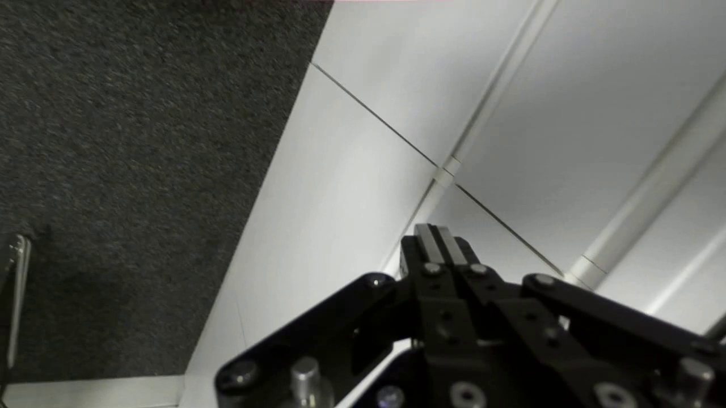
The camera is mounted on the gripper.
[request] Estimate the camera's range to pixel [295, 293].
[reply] It's about 31.4 inches away.
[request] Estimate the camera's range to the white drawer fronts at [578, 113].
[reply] It's about 14.5 inches away.
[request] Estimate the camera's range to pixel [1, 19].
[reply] It's about 27.8 inches away.
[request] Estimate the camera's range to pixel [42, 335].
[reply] It's about 42.6 inches away.
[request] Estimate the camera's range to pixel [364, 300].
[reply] It's about 4.4 inches away.
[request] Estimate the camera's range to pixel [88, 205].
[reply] It's about 36.7 inches away.
